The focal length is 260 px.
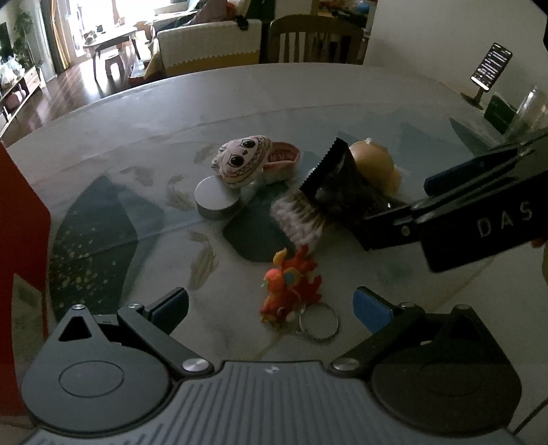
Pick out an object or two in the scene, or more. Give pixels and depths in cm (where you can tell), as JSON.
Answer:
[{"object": "tan bag-wrapped toy", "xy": [373, 163], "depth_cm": 19.1}, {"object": "red-orange dragon keychain", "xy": [289, 284], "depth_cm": 16.5}, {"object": "grey round tin", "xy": [218, 202], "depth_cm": 20.8}, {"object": "stand", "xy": [475, 100], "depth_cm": 49.0}, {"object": "glass", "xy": [529, 111]}, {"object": "black snack packet", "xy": [339, 185], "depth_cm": 17.9}]

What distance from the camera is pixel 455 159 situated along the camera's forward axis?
306 mm

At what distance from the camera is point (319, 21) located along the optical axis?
2.527 feet

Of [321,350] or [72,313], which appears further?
[321,350]

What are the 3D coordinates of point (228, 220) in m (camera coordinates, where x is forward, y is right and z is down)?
(0.214, -0.037, -0.006)

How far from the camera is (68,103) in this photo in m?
1.854

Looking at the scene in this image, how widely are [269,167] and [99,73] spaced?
3.541 meters

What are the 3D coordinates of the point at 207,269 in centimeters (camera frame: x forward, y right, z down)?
(18.8, -4.9, 3.2)

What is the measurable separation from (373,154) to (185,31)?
168.5 cm

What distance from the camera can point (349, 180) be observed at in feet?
0.570

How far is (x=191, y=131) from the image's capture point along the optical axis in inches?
11.12

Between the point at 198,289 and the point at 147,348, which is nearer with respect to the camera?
the point at 147,348

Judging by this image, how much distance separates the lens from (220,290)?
18.0 cm

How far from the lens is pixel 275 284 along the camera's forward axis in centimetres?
16.5

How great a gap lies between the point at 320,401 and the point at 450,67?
98.3cm

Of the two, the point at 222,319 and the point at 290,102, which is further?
the point at 290,102

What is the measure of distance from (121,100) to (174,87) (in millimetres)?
95

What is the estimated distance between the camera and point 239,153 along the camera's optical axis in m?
0.203
